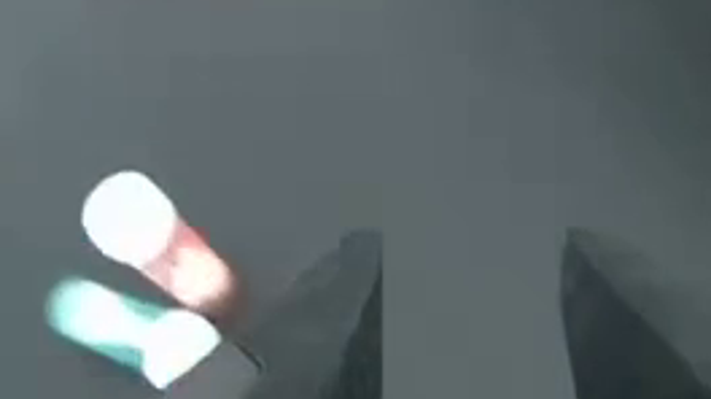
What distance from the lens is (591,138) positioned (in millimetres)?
325

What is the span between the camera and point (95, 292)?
0.35 metres

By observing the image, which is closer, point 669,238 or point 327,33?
point 669,238

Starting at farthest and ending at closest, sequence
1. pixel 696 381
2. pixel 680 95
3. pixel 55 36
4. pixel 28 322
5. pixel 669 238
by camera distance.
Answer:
1. pixel 55 36
2. pixel 28 322
3. pixel 680 95
4. pixel 669 238
5. pixel 696 381

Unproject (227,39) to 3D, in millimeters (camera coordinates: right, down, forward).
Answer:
(-61, -77, 412)

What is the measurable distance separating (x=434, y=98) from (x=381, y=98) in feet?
0.08

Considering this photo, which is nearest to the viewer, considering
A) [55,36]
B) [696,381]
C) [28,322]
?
[696,381]

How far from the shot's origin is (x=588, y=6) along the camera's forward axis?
35.5 centimetres

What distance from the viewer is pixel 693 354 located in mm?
71

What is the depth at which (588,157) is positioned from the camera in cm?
32.1

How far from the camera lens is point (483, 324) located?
30.3cm

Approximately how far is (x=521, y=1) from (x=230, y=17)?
0.14 meters

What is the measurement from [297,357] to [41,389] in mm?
307

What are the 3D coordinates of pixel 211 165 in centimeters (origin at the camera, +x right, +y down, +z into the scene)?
(-6.2, -1.5, 37.8)

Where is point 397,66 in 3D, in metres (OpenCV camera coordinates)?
(0.018, -0.058, 0.372)

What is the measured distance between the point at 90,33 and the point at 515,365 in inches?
11.04

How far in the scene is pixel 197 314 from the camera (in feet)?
1.11

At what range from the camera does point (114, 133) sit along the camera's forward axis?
1.330 feet

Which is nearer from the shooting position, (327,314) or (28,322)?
(327,314)

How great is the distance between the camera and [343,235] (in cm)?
33.9

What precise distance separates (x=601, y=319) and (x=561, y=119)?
25.2cm

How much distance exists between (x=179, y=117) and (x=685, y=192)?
0.22 meters

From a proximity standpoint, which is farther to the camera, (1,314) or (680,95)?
(1,314)
